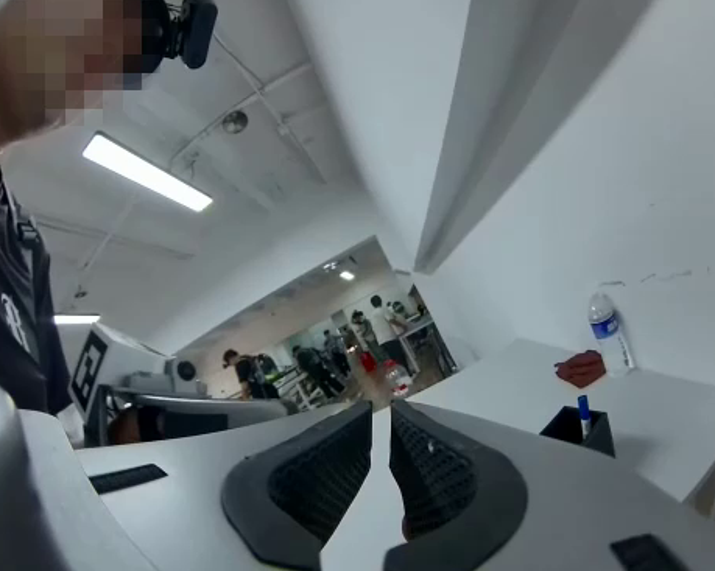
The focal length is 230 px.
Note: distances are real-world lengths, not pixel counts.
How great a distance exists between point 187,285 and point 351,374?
321.4 centimetres

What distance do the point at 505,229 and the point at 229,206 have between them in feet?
10.096

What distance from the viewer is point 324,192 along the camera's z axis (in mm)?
2901

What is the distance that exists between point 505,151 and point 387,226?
88.52 inches

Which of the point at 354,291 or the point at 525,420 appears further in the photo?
the point at 354,291

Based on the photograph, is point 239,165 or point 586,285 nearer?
point 586,285

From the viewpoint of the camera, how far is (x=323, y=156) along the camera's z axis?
2.416 meters

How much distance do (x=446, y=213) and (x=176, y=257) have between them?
387.6cm

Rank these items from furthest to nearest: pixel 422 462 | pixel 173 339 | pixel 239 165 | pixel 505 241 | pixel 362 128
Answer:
1. pixel 173 339
2. pixel 239 165
3. pixel 362 128
4. pixel 505 241
5. pixel 422 462

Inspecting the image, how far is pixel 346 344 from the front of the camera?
4374 mm

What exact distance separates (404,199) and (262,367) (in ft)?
8.370

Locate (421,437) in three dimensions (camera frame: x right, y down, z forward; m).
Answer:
(0.023, 0.057, 0.076)

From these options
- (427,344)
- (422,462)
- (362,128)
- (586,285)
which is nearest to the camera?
(422,462)

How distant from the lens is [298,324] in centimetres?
453.9

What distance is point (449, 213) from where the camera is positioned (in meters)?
1.108

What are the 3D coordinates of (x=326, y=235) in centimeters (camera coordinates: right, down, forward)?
(-38.2, -61.0, 283.0)

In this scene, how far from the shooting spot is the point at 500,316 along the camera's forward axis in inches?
43.94

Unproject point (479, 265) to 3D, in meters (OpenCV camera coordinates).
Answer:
(0.604, -0.102, 1.082)

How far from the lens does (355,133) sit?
4.726ft

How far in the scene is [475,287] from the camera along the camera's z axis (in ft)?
4.239

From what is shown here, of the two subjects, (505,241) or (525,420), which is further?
(505,241)

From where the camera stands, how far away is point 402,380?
2.331 m

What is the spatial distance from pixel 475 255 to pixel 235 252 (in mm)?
3011
